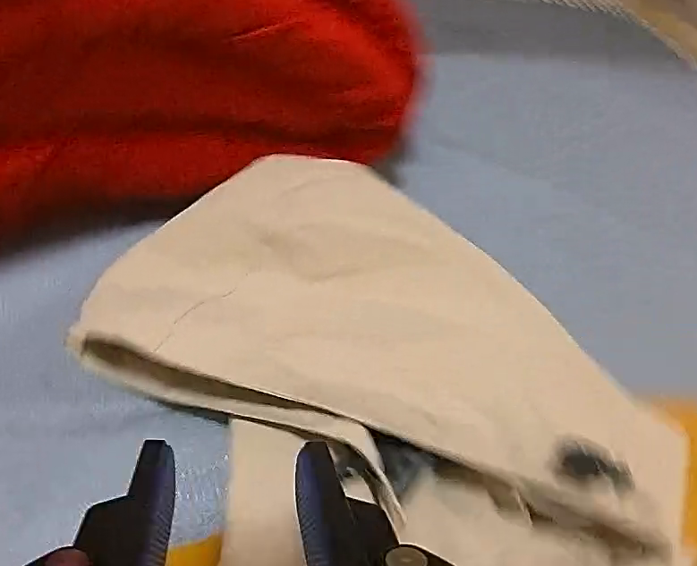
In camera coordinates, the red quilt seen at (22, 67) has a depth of 25.1 centimeters.
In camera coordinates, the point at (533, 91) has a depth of 59.1 centimeters.
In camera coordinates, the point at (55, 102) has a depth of 28.0 centimeters.
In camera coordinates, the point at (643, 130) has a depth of 57.8 centimeters.
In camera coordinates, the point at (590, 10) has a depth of 92.4 centimeters.
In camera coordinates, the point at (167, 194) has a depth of 34.9 centimeters.
